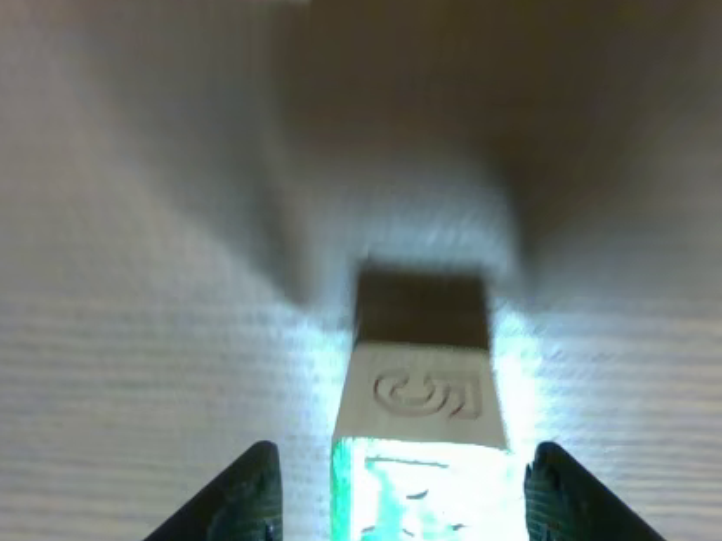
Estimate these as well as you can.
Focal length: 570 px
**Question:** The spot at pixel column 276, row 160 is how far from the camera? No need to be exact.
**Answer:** About 10cm from the camera.

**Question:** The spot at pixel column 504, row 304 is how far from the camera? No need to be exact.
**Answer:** About 11cm from the camera.

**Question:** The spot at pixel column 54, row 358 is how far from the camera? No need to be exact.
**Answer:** About 13cm from the camera.

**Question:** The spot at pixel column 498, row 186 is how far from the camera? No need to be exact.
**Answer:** About 10cm from the camera.

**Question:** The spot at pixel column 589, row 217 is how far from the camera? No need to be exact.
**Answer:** About 10cm from the camera.

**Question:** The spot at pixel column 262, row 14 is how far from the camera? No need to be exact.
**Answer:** About 9cm from the camera.

